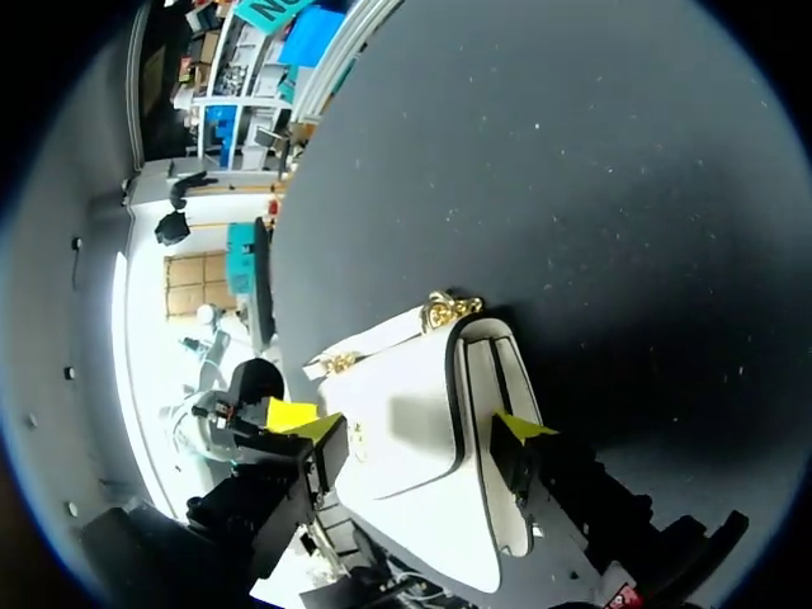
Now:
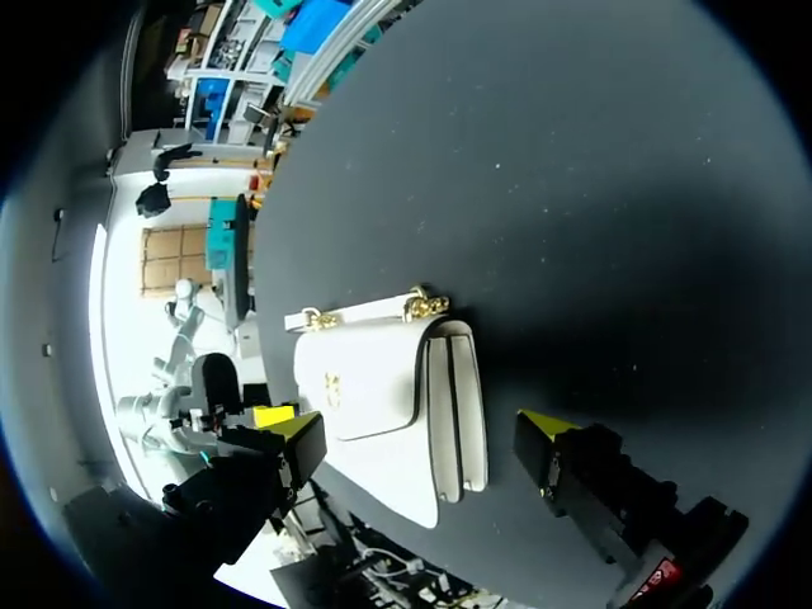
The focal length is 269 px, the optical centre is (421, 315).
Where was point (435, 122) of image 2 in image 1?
[452, 94]
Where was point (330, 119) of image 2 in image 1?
[337, 121]
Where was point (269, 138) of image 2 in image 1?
[283, 161]
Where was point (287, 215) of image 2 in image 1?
[300, 229]
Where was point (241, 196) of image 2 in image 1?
[259, 219]
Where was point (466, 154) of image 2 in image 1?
[495, 120]
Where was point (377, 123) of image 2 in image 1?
[385, 112]
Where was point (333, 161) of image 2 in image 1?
[342, 163]
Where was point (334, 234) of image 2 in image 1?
[348, 241]
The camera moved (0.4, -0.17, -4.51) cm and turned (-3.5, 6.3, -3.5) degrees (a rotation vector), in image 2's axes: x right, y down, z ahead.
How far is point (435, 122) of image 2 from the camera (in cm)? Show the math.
Same point in image 1: (452, 94)
Lens distortion: too large to triangulate
Depth: about 17.0 cm
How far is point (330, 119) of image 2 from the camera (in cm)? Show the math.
Same point in image 1: (337, 121)
Lens distortion: too large to triangulate
Depth: about 29.4 cm
